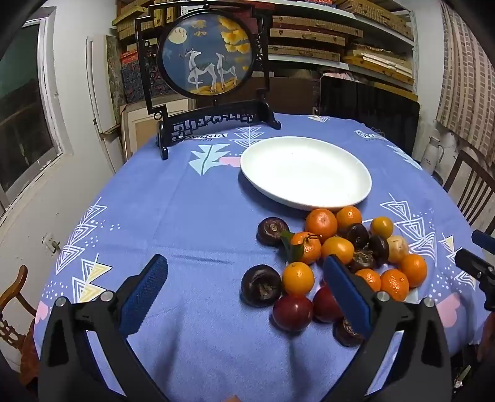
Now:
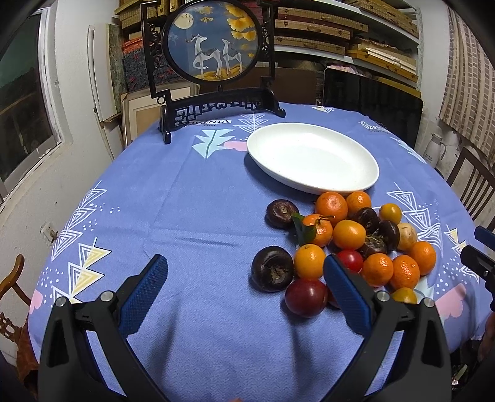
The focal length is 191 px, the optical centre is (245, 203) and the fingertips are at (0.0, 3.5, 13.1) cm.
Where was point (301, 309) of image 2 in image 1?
[288, 323]
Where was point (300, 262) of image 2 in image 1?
[287, 279]
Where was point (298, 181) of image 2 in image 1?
[288, 199]
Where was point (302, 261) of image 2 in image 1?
[289, 278]
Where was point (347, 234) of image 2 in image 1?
[335, 250]
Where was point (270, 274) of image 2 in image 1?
[258, 291]
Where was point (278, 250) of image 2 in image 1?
[266, 269]
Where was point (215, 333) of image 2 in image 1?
[208, 344]
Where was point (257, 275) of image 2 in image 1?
[247, 292]
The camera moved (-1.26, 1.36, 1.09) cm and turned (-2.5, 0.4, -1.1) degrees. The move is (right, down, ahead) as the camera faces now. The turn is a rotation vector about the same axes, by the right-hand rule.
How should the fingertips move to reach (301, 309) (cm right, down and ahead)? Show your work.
Same point in image 1: (288, 323)
Lens distortion: too large to triangulate
Estimated depth ≈ 13.6 cm
Right of the camera ≈ 4.7 cm
Down from the camera ≈ 8.8 cm
From the fingertips = (right, down, depth) − fingertips = (4.7, 8.8, 13.6) − (0.0, 3.5, 13.1) = (4.7, 5.3, 0.5) cm
Is that point where the fingertips would close? no
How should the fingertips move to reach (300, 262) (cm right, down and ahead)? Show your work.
Same point in image 1: (287, 279)
Lens distortion: small
Corrected for the turn = (287, 279) rotated by (2.5, -0.4, 1.1) degrees = (284, 270)
Disparity in x = 284 − 300 = -16 px
Pixels from centre = 284 − 245 = 39 px
Depth = (focal length × move right − pixels from centre × move ahead) / disparity = (191 × (-1.26) − 39 × 1.09) / (-16) = (-240.66 − 42.51) / (-16) = -283.17 / (-16) = 17.7 cm
Right of the camera ≈ 5.5 cm
Down from the camera ≈ 5.8 cm
From the fingertips = (right, down, depth) − fingertips = (5.5, 5.8, 17.7) − (0.0, 3.5, 13.1) = (5.5, 2.3, 4.6) cm
Is that point where the fingertips would close? no
